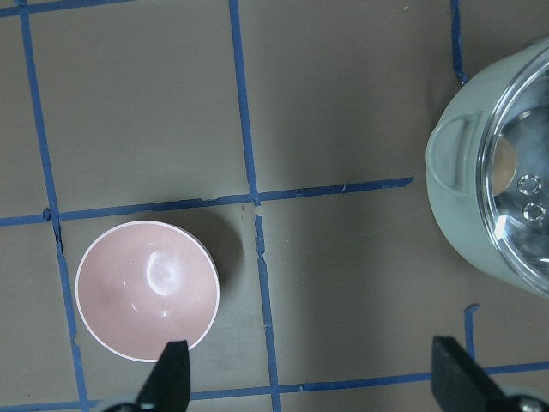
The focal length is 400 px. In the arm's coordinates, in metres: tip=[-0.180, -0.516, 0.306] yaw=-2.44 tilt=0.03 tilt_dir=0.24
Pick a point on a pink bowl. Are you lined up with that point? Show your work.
Pink bowl: pixel (147, 283)
Where the gripper would land: (294, 231)
Error right in the image: about -0.173 m
Error up in the image: about -0.059 m
Image right, in the arm's axes = (cos(yaw), sin(yaw)) = (cos(-2.44), sin(-2.44)) = (-0.764, -0.645)
Image up, in the arm's axes = (-sin(yaw), cos(yaw)) = (0.645, -0.764)
Move = error right * image right + error up * image up = -0.173 * (-0.764, -0.645) + (-0.059) * (0.645, -0.764) = (0.094, 0.157) m
Goal = tip + move = (-0.180, -0.516) + (0.094, 0.157) = (-0.086, -0.359) m
Distance to move = sqrt(0.094^2 + 0.157^2) = 0.183 m
Lined up (within 0.02 m)? 0.183 >= 0.02, so no
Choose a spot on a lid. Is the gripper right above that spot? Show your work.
Lid: pixel (513, 154)
Where the gripper would land: (294, 231)
Error right in the image: about 0.221 m
Error up in the image: about 0.087 m
Image right, in the arm's axes = (cos(yaw), sin(yaw)) = (cos(-2.44), sin(-2.44)) = (-0.764, -0.645)
Image up, in the arm's axes = (-sin(yaw), cos(yaw)) = (0.645, -0.764)
Move = error right * image right + error up * image up = 0.221 * (-0.764, -0.645) + 0.087 * (0.645, -0.764) = (-0.113, -0.209) m
Goal = tip + move = (-0.180, -0.516) + (-0.113, -0.209) = (-0.293, -0.725) m
Distance to move = sqrt((-0.113)^2 + (-0.209)^2) = 0.238 m
Lined up (within 0.02 m)? 0.238 >= 0.02, so no
